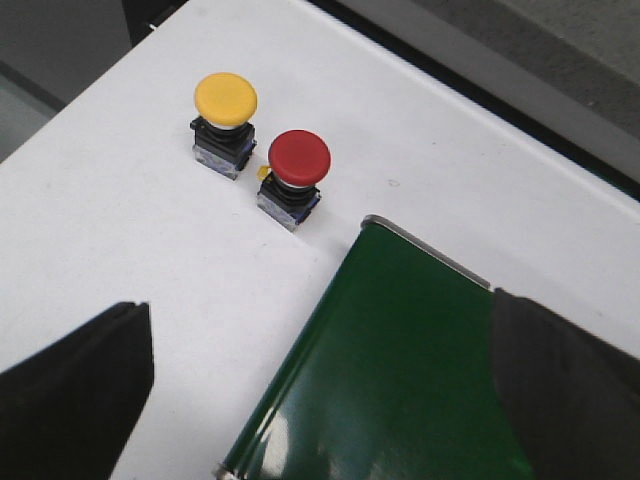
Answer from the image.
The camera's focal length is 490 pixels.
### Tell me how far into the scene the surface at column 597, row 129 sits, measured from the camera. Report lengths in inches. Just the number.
15.6

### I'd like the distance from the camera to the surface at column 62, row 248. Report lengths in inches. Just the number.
12.7

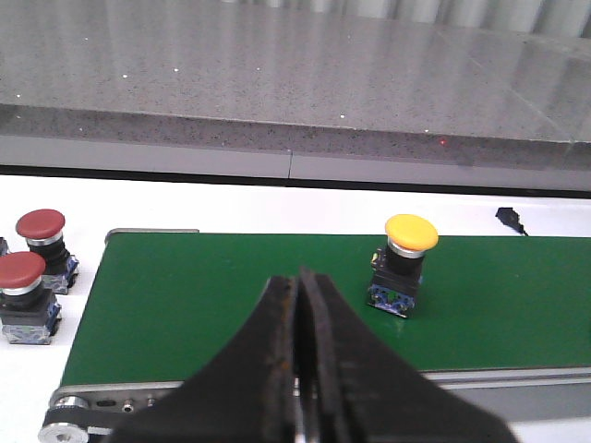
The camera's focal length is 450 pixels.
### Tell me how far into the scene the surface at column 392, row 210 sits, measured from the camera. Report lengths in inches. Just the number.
23.4

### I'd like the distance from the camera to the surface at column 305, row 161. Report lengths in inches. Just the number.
23.7

